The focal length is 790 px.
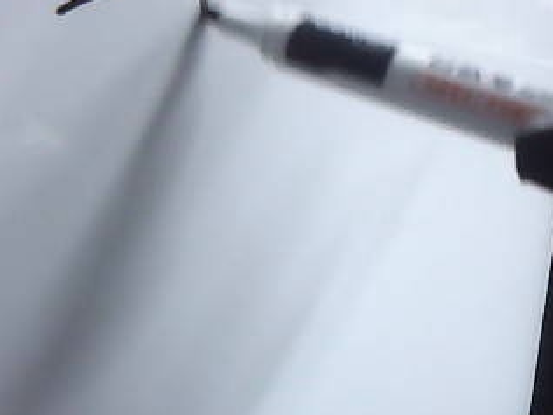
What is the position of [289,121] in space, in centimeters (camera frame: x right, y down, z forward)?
(0.4, -2.7, 25.8)

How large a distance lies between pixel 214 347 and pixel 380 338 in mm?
89

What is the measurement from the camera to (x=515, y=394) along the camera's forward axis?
428 millimetres

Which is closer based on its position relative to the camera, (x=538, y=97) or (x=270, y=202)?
(x=538, y=97)

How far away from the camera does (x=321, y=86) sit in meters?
0.262

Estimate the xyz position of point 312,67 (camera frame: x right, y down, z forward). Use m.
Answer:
(0.009, -0.036, 0.207)

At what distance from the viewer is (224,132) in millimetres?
243

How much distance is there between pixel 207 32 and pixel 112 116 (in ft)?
0.118

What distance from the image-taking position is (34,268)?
21.8cm

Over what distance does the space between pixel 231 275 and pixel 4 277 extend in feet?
0.248

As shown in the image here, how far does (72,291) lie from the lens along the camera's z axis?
0.746 ft

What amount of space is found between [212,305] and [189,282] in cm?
1.4

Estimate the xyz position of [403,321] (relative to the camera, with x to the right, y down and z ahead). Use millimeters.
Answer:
(54, 49, 336)

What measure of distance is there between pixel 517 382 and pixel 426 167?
17.5 centimetres

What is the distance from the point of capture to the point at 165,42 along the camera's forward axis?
0.725 ft

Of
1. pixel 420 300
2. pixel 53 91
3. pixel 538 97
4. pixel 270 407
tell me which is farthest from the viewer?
pixel 420 300

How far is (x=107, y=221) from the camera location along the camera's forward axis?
0.745ft

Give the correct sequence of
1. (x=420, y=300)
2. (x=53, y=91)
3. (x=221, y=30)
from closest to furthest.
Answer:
1. (x=53, y=91)
2. (x=221, y=30)
3. (x=420, y=300)

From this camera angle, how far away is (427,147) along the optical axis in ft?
1.008

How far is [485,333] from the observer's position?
38.4 centimetres

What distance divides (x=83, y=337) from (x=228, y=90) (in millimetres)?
84

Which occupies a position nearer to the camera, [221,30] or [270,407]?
[221,30]

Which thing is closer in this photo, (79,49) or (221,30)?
(79,49)
